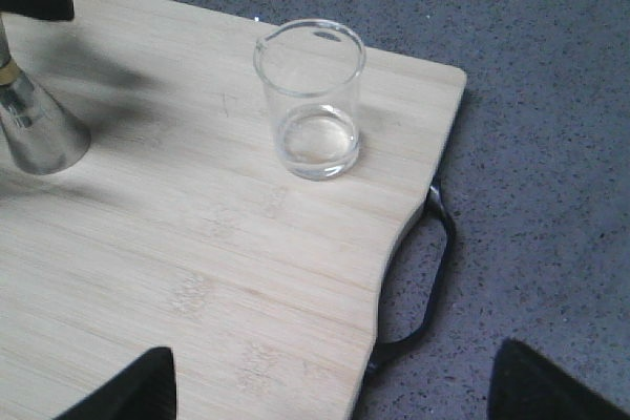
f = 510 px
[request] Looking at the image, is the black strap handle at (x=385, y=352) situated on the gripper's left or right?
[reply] right
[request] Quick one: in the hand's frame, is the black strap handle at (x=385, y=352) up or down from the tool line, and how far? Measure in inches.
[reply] 2.0 in down
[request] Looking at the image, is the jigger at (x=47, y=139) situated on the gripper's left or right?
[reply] left
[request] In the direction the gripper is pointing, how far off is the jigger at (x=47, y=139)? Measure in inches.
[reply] approx. 6.5 in
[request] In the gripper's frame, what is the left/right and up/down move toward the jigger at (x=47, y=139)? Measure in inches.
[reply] 5.7 in left, then 1.1 in up
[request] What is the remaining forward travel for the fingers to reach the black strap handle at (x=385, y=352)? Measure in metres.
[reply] approx. 0.092 m
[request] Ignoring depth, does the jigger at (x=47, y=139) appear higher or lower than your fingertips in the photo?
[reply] higher
